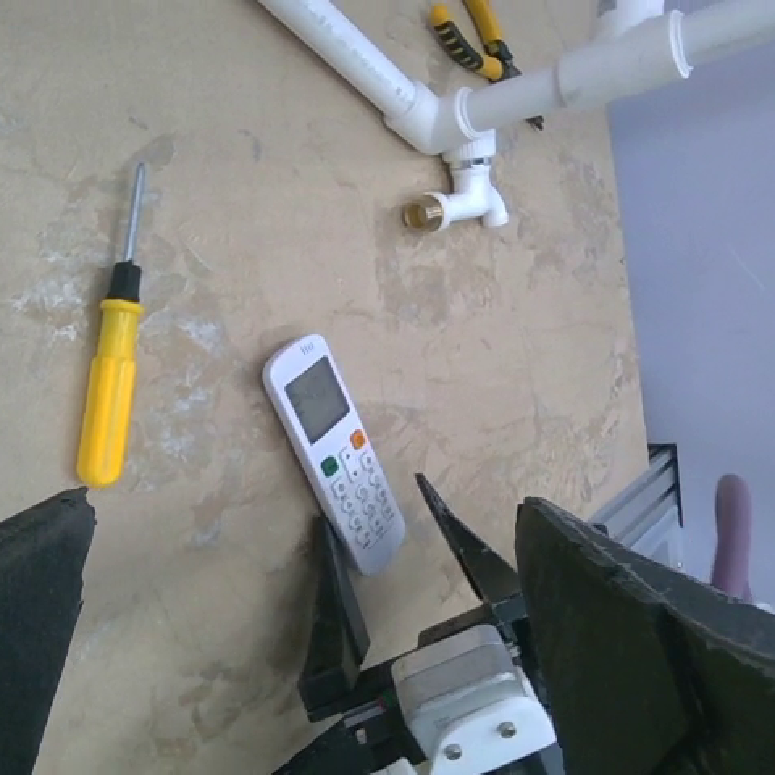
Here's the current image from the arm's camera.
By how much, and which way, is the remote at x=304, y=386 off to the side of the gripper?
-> 11 mm left
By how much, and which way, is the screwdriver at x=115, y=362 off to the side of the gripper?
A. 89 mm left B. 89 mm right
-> A.
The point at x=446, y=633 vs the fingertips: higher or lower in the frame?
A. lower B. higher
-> A.
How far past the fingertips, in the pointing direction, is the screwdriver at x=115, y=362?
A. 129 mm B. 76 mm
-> A.
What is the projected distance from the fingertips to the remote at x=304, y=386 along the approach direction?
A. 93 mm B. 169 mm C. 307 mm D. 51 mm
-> B.
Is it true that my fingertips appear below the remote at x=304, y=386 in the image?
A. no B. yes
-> B.
